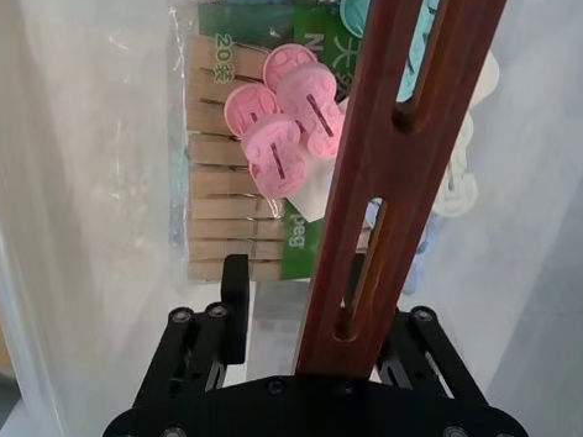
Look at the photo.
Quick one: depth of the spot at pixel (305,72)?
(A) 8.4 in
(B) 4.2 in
(A) 8.4 in
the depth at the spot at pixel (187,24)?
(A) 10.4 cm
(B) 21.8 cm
(B) 21.8 cm
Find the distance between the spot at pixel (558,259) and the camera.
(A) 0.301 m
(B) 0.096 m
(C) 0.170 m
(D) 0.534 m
(A) 0.301 m
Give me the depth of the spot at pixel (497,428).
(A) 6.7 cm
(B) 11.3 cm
(B) 11.3 cm
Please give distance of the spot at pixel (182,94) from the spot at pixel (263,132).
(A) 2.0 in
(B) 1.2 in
(A) 2.0 in
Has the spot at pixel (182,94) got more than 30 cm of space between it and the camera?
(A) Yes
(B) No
(B) No
